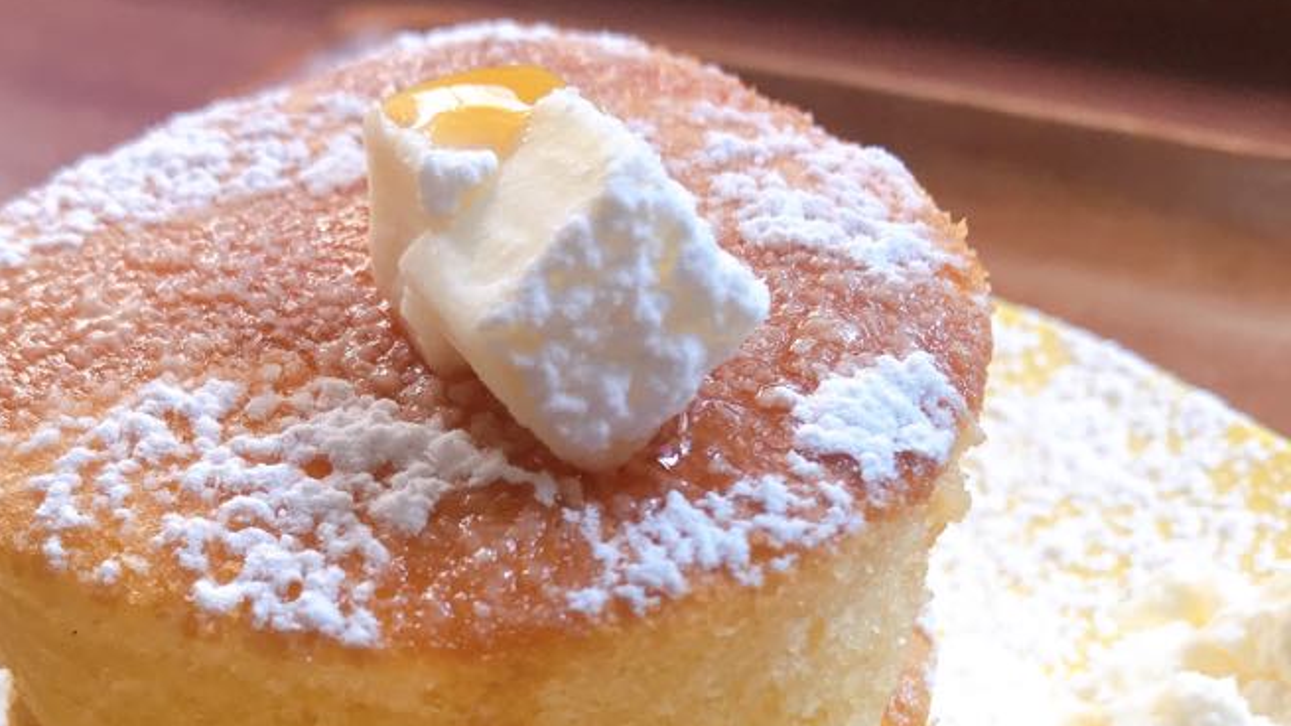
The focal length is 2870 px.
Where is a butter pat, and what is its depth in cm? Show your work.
Position in the image: (552, 267)
Endpoints: (371, 119), (698, 385)
Apparent span = sqrt((698 - 371)^2 + (385 - 119)^2) = 422 px
True span ≈ 3.9 cm
Depth = focal length * true span / apparent span = 2870 * 3.9 / 422 = 26.5 cm
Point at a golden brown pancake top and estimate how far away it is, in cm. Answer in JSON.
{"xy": [391, 478], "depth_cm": 26.9}
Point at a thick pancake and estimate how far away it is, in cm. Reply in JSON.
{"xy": [418, 537], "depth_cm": 26.5}
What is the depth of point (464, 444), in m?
0.27
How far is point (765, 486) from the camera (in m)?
0.27
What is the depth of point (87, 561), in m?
0.27
